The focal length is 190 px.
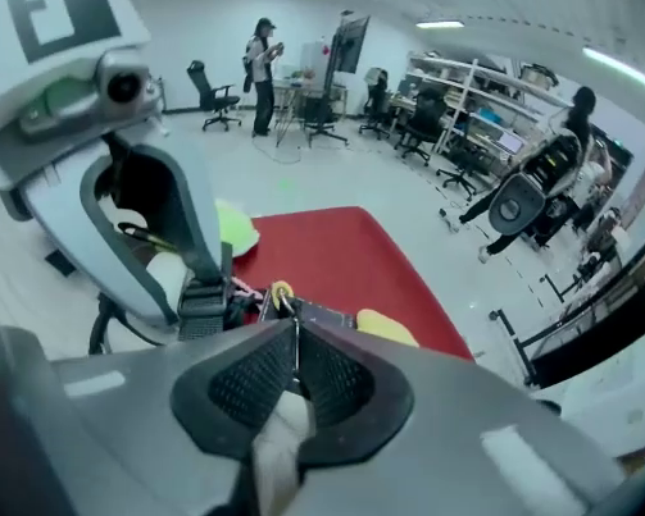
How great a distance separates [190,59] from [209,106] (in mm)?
1578

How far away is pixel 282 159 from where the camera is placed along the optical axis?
1.95 metres

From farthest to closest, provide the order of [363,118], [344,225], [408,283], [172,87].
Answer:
1. [363,118]
2. [172,87]
3. [344,225]
4. [408,283]

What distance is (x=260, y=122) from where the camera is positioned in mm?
2178

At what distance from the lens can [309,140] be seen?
2429 millimetres

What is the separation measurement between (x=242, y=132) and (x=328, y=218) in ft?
9.80

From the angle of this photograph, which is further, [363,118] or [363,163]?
[363,118]

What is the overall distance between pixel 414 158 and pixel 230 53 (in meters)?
3.90

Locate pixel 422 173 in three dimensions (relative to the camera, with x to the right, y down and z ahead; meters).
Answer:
(1.420, -1.126, 2.393)

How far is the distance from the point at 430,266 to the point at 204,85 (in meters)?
3.44

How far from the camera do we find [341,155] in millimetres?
2271

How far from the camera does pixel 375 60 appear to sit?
8.984 ft

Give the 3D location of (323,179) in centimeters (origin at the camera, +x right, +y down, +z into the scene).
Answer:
(2.3, -77.5, 181.5)

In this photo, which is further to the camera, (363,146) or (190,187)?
(363,146)

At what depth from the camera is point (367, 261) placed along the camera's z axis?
0.24 m

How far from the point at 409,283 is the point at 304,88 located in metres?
2.59

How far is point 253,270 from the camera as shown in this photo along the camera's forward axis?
0.681 feet

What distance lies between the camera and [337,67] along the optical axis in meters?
1.76

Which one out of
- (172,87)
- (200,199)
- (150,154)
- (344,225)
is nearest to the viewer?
(150,154)

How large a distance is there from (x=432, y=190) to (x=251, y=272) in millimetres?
2520

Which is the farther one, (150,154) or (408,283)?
(408,283)

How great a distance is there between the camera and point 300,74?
1.75 meters

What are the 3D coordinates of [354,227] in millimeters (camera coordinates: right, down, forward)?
(46, -43, 271)
